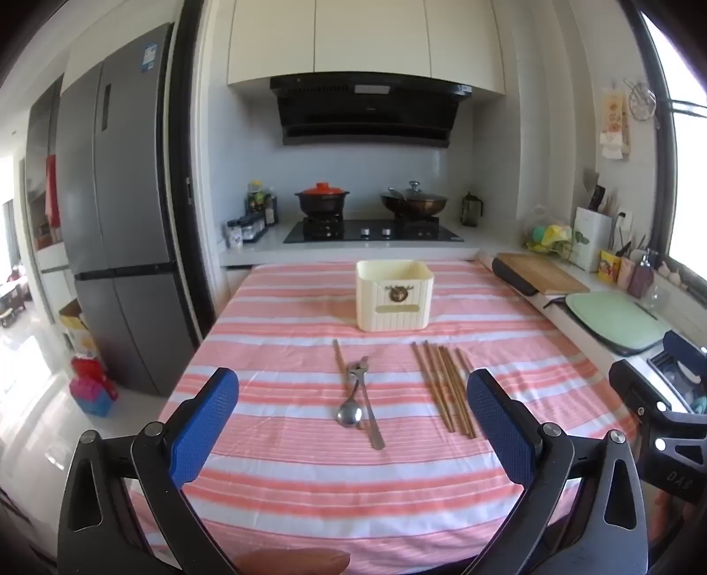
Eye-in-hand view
how wide would u say the cream ribbed box is
Report lengths in centimeters. No need to be exact.
16
Which is closest to the camera between the fridge and the wooden chopstick at x=416, y=350?
wooden chopstick
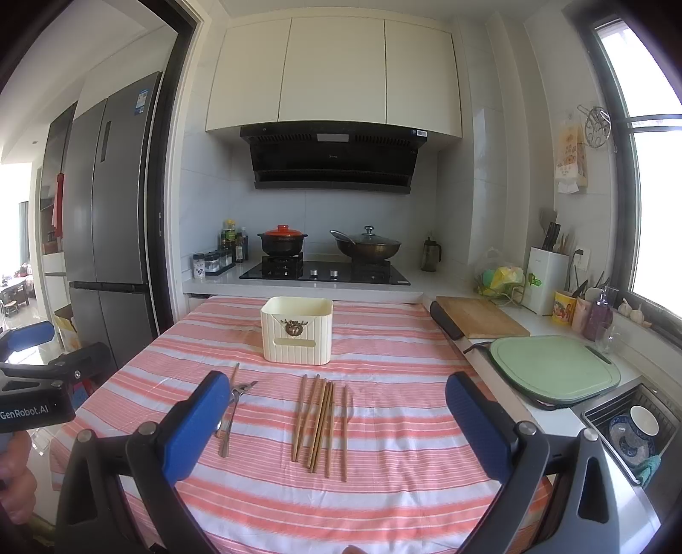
how wide would u say the cream utensil holder is
Report lengths in centimeters. No need to be exact.
16
Which is closest to the camera between the cream utensil holder and the wooden cutting board?
cream utensil holder
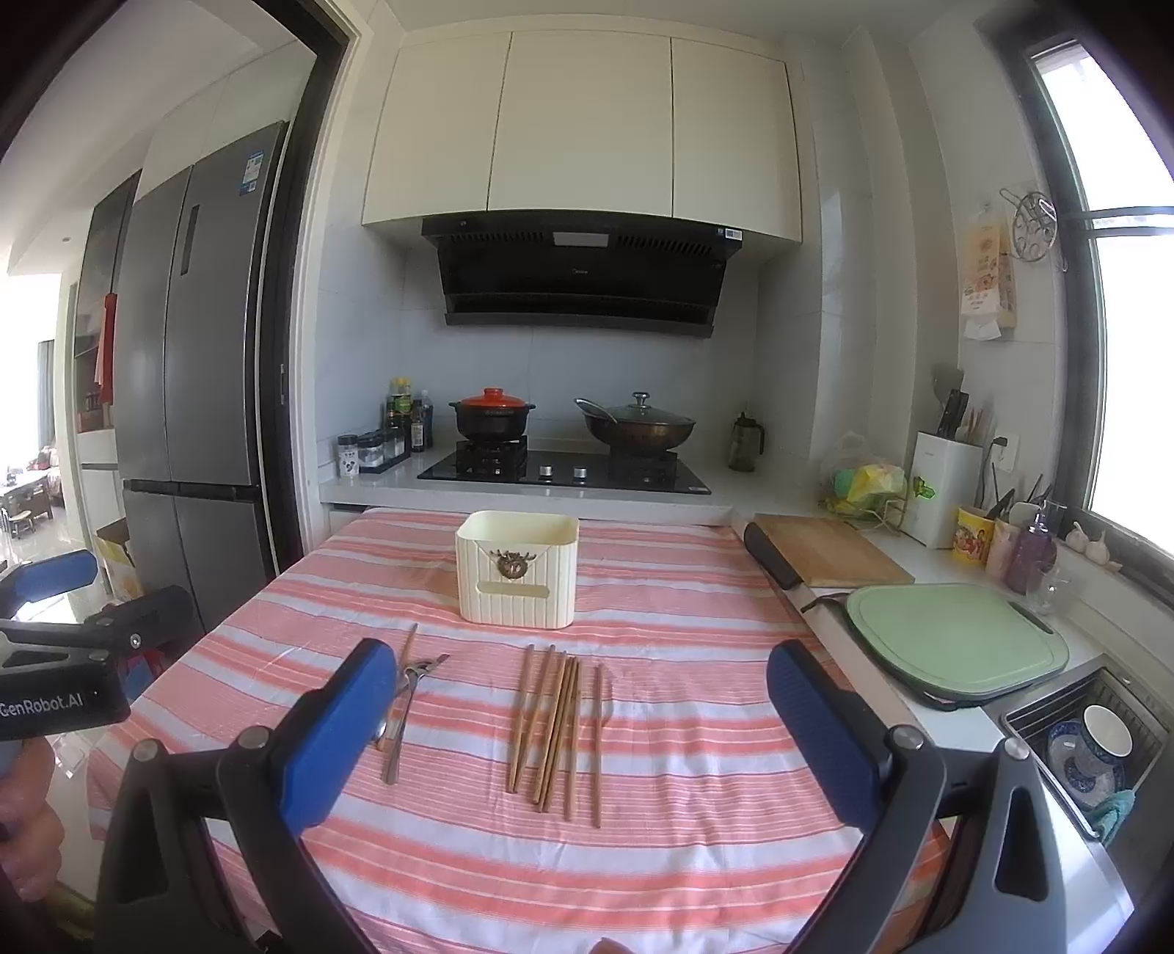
Which is closest to the camera between the cream utensil holder at x=515, y=561 and the red-lidded pot?
cream utensil holder
